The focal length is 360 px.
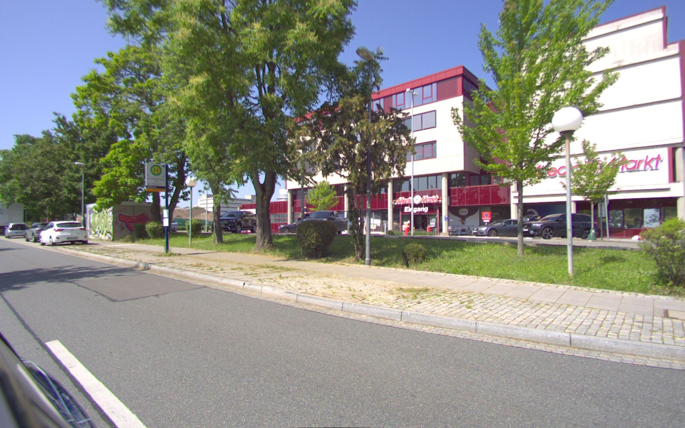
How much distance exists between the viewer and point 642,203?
30791 mm

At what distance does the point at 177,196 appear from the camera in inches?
1016

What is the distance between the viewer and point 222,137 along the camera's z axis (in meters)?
13.0

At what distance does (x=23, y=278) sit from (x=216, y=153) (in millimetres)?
6761

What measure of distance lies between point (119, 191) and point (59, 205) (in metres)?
17.5

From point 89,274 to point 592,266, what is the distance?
12.7 m

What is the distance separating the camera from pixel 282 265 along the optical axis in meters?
10.7

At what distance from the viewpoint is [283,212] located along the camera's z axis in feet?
202

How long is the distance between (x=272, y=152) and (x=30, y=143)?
1805 inches

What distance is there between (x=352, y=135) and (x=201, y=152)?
740 centimetres

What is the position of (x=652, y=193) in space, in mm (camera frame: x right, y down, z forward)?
(25756, -1492, 29080)

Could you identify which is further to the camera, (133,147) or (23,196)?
(23,196)

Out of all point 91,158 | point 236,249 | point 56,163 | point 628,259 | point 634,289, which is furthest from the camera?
point 56,163

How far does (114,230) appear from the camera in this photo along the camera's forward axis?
25.8 m

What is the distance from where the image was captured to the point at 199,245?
59.9 feet

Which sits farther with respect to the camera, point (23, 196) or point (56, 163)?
point (23, 196)

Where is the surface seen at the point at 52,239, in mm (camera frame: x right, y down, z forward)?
(-16379, 1490, 20491)

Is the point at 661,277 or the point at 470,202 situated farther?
the point at 470,202

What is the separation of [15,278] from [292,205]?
166ft

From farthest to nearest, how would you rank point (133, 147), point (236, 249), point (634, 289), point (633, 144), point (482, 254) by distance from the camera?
point (633, 144)
point (133, 147)
point (236, 249)
point (482, 254)
point (634, 289)

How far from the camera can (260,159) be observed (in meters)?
11.7

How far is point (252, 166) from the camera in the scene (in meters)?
12.2

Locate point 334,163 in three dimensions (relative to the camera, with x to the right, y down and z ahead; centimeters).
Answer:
(-9, -146, 1089)
